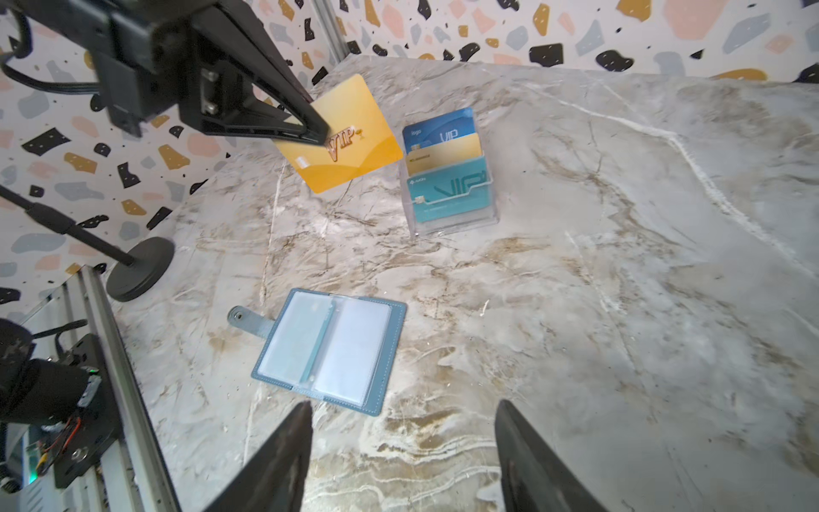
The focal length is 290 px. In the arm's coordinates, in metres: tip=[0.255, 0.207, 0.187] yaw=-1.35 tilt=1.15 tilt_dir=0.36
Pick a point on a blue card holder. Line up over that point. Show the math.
Blue card holder: at (331, 338)
Where the gripper would land: (462, 460)
Error right in the picture: about -0.123 m
Error up in the picture: about 0.101 m
Picture right, in the arm's axes = (cos(yaw), sin(yaw)) = (cos(-1.35), sin(-1.35)) = (0.219, -0.976)
Picture up, in the arm's axes = (-sin(yaw), cos(yaw)) = (0.976, 0.219)
Move = error right * picture right + error up * picture up = -0.123 * (0.219, -0.976) + 0.101 * (0.976, 0.219) = (0.072, 0.142) m
Target = tip + move = (0.255, 0.207) + (0.072, 0.142) = (0.327, 0.349) m
Distance to move = sqrt(0.072^2 + 0.142^2) = 0.159 m
Already lined up (within 0.02 m)? 0.159 >= 0.02, so no
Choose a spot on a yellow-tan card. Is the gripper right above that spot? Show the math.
Yellow-tan card: at (362, 148)
Where the gripper would land: (462, 460)
Error right in the picture: about -0.026 m
Error up in the picture: about 0.153 m
Picture right, in the arm's axes = (cos(yaw), sin(yaw)) = (cos(-1.35), sin(-1.35)) = (0.219, -0.976)
Picture up, in the arm's axes = (-sin(yaw), cos(yaw)) = (0.976, 0.219)
Move = error right * picture right + error up * picture up = -0.026 * (0.219, -0.976) + 0.153 * (0.976, 0.219) = (0.144, 0.059) m
Target = tip + move = (0.255, 0.207) + (0.144, 0.059) = (0.399, 0.266) m
Distance to move = sqrt(0.144^2 + 0.059^2) = 0.156 m
Lined up (within 0.02 m)? 0.156 >= 0.02, so no
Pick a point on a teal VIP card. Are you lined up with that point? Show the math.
Teal VIP card: at (450, 190)
Where the gripper would land: (462, 460)
Error right in the picture: about 0.022 m (measured in the arm's xy plane; from this camera angle, the point appears left of the landing spot)
Error up in the picture: about 0.241 m
Picture right, in the arm's axes = (cos(yaw), sin(yaw)) = (cos(-1.35), sin(-1.35)) = (0.219, -0.976)
Picture up, in the arm's axes = (-sin(yaw), cos(yaw)) = (0.976, 0.219)
Move = error right * picture right + error up * picture up = 0.022 * (0.219, -0.976) + 0.241 * (0.976, 0.219) = (0.240, 0.031) m
Target = tip + move = (0.255, 0.207) + (0.240, 0.031) = (0.495, 0.238) m
Distance to move = sqrt(0.240^2 + 0.031^2) = 0.242 m
Lined up (within 0.02 m)? 0.242 >= 0.02, so no
